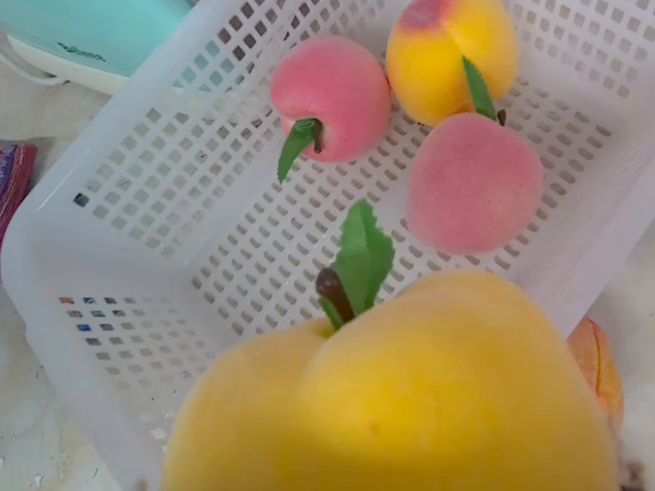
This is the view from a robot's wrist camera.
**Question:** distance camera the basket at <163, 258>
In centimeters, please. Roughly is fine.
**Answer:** 35

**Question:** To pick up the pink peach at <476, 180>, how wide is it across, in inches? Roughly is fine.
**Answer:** 3

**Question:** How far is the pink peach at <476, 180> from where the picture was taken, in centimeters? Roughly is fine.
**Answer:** 27

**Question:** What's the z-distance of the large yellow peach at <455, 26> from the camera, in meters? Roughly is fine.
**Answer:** 0.29

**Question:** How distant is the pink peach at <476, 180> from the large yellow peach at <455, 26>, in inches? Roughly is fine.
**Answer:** 4

